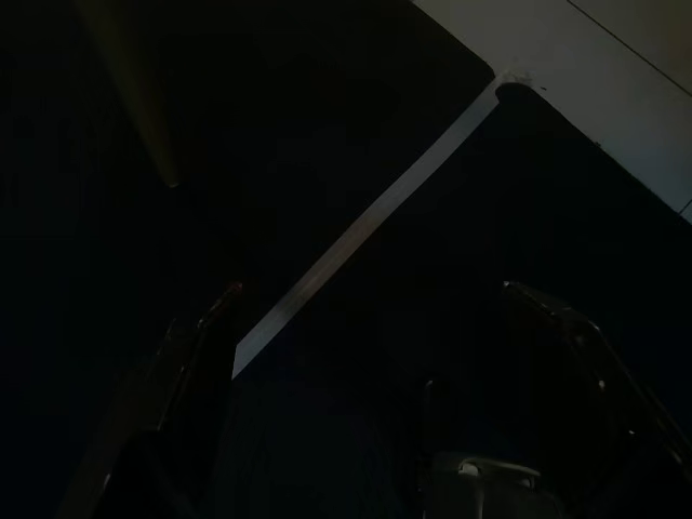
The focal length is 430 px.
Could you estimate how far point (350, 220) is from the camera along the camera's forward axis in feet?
2.254

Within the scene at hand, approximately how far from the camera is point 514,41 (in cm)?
73.8

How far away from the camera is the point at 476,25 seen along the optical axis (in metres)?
0.744

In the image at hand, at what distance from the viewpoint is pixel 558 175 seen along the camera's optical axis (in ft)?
2.292

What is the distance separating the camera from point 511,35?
2.430 ft

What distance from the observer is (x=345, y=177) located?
69.9cm

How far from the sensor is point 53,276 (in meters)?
0.676

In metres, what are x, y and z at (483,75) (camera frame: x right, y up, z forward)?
(0.228, 0.303, 0.728)

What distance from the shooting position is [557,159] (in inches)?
27.68

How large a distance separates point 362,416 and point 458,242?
0.988 feet

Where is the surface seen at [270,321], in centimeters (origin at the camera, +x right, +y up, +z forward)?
(-11.6, -9.8, 66.2)

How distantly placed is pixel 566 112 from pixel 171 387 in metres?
0.796

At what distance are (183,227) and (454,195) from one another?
1.415 ft

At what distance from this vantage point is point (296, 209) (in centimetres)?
69.0

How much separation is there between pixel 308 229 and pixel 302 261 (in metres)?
0.050

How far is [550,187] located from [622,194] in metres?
0.115

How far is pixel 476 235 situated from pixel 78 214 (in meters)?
0.633

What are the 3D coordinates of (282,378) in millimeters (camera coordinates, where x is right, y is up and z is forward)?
(-96, -182, 649)
